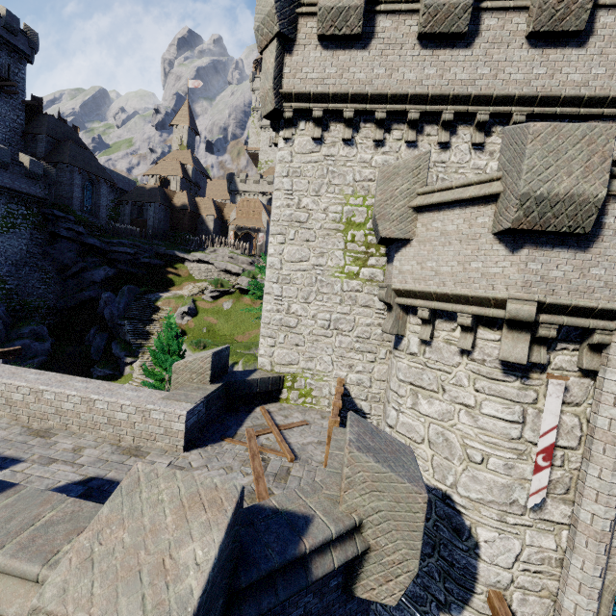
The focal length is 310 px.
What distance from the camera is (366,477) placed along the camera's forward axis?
176 inches

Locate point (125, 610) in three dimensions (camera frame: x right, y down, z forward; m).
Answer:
(-1.47, 2.44, 2.48)

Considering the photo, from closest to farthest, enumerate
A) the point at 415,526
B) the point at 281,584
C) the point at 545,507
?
1. the point at 281,584
2. the point at 415,526
3. the point at 545,507

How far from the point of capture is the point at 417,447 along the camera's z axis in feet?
27.2

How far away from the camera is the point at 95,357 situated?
31406mm

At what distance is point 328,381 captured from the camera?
10719mm

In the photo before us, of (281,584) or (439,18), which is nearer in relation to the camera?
(281,584)

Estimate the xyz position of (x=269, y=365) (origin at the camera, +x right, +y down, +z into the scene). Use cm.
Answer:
(-136, 205, 1101)

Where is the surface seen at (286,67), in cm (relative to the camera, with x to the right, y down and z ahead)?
(-70, -772, 991)

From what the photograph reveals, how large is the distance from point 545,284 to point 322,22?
9728mm

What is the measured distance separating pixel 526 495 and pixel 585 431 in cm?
186

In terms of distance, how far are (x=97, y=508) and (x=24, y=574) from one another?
0.90 metres

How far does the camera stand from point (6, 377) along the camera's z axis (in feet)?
26.9

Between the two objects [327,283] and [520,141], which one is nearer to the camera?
[520,141]

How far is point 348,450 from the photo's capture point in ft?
14.8

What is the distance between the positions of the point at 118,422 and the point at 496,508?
29.6 ft

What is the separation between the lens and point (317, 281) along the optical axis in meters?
10.6

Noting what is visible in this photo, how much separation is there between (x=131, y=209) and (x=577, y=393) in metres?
54.7

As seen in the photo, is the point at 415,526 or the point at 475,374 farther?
the point at 475,374

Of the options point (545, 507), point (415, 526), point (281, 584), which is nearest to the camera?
point (281, 584)

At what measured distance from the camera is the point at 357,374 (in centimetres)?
1055

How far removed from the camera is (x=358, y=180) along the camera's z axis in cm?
1014

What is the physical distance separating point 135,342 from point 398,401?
95.4ft
